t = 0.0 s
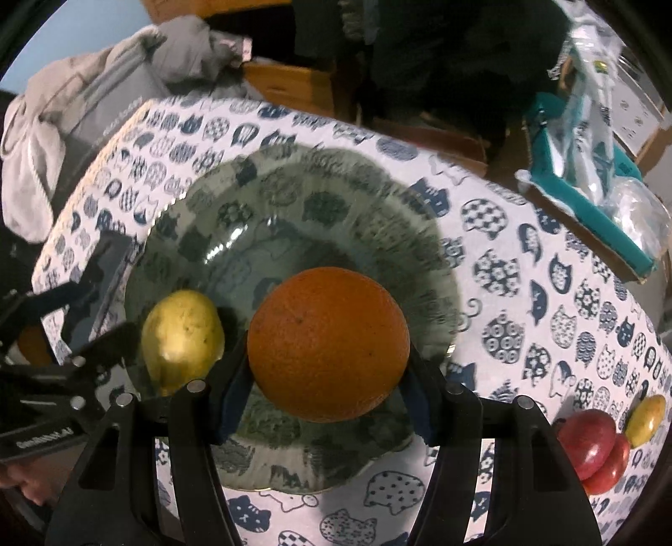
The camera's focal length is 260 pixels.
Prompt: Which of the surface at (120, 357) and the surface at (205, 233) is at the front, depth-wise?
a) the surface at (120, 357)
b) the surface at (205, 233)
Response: a)

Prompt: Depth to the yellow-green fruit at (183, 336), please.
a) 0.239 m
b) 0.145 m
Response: b)

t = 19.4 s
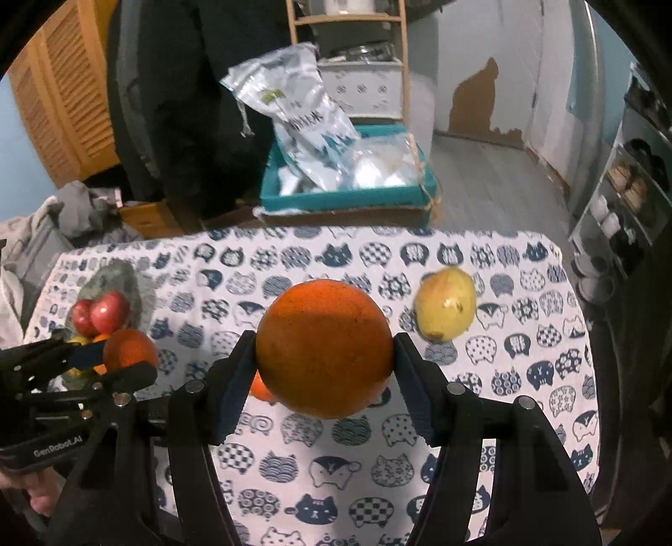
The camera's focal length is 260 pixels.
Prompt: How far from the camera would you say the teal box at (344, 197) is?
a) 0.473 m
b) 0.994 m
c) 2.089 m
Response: a)

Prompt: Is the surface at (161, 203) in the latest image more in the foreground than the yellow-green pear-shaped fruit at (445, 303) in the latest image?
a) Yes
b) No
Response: b)

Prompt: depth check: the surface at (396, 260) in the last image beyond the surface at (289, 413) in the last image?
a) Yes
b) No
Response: a)

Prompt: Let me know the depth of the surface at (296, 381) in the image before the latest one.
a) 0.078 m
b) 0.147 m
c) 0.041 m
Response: a)

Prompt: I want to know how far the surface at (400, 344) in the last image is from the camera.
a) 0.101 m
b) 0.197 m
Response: a)

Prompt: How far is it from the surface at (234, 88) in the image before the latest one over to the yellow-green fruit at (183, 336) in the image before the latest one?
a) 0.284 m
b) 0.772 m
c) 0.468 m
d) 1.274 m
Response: b)

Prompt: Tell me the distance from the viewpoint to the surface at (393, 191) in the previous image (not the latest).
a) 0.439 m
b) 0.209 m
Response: b)

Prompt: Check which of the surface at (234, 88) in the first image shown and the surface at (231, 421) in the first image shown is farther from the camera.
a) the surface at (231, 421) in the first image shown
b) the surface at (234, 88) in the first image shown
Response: b)

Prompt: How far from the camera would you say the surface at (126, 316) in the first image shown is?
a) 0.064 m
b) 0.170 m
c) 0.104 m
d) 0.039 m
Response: b)

